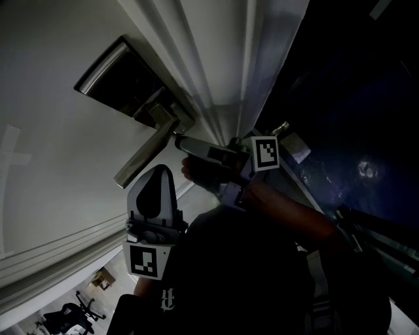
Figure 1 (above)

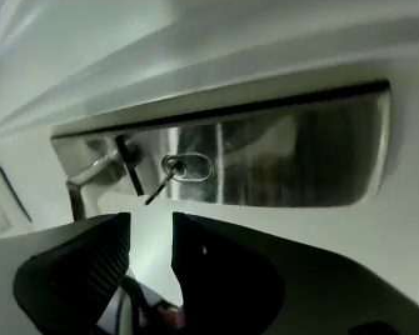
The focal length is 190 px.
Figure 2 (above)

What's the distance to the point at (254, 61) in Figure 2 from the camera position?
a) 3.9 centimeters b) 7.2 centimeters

b)

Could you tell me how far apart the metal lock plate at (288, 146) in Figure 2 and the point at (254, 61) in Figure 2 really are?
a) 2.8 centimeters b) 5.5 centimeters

b)

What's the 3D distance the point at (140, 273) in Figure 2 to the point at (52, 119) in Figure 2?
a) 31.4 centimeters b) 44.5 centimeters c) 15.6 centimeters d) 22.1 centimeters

a)

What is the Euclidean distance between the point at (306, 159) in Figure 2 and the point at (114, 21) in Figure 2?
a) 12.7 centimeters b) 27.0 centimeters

a)

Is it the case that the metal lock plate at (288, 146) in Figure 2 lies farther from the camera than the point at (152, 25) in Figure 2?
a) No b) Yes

b)

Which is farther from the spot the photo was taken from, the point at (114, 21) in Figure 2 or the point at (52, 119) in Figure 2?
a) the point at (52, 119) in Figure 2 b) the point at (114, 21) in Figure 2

a)

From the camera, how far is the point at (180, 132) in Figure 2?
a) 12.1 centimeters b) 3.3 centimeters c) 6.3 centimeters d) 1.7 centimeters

a)

